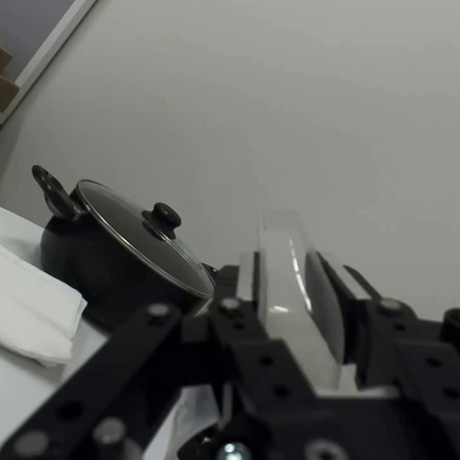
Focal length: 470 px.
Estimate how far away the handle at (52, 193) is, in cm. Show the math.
Physical size ≈ 7.8 cm
Opposite edges: (32, 167), (74, 221)
Apparent size = √((74 - 32)² + (221 - 167)²) = 68 px
Depth = focal length × physical size / apparent size = 470 × 7.8 / 68 = 53.9 cm
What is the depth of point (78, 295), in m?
0.52
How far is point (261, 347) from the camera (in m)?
0.10
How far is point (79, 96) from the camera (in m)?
1.18
